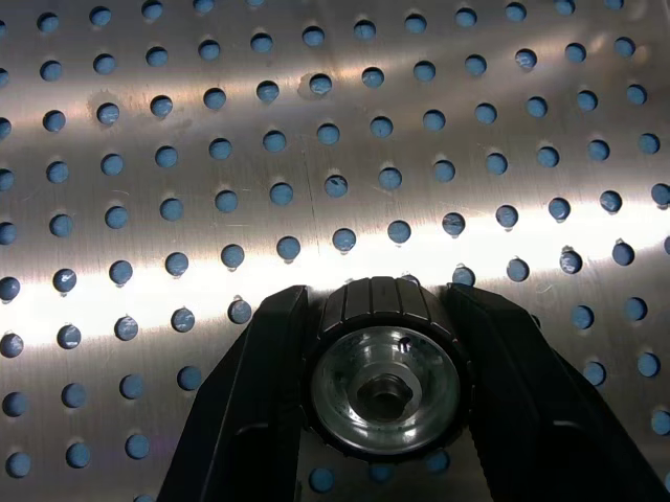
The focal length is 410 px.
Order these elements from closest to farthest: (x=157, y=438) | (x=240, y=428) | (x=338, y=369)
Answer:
(x=240, y=428) → (x=338, y=369) → (x=157, y=438)

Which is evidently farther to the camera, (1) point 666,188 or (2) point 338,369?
(1) point 666,188

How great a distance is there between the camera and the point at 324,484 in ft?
0.341

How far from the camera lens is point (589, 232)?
117 millimetres

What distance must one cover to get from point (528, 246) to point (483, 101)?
4.5 centimetres

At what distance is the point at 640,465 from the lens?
54mm

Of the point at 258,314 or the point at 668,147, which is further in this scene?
the point at 668,147

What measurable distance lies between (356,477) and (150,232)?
0.085 m

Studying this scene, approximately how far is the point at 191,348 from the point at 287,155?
0.198 ft

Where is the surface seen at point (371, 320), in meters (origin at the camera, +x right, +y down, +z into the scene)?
(0.008, 0.014, 0.079)

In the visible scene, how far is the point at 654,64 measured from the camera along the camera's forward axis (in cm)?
12.7

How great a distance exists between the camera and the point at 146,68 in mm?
125

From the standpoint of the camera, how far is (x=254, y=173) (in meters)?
0.119

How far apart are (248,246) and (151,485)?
0.220 ft

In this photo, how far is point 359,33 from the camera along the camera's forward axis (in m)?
0.128

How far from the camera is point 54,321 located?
0.364ft

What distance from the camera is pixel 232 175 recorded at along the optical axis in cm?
11.9

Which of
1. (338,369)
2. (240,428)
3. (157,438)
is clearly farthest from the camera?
(157,438)

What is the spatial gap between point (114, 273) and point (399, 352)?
83 mm

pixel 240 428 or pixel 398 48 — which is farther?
pixel 398 48

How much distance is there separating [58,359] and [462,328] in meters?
0.103

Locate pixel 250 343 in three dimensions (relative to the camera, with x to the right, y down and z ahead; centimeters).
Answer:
(-1.4, 1.7, 7.4)

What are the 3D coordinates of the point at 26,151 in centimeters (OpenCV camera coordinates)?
(-8.9, -2.9, 12.0)
